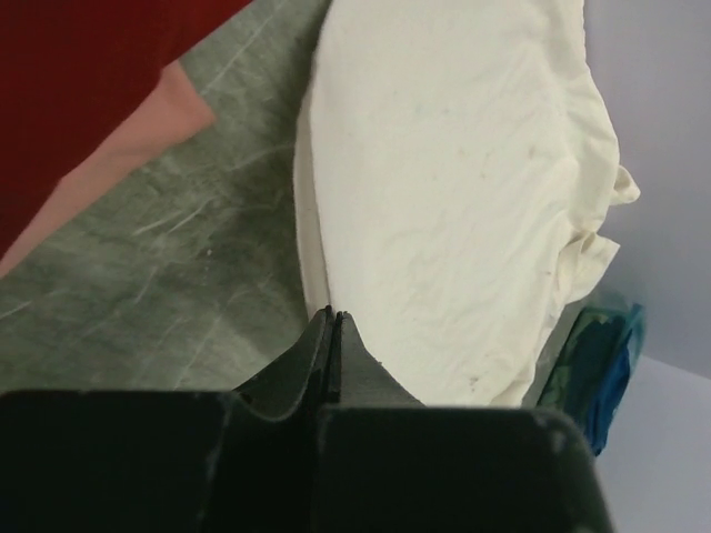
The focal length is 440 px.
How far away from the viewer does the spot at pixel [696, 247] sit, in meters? 0.605 m
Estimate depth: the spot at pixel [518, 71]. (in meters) 0.373 m
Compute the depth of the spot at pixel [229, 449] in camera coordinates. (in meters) 0.039 m
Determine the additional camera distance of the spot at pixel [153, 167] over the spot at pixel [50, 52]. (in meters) 0.088 m
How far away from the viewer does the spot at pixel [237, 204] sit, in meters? 0.232 m
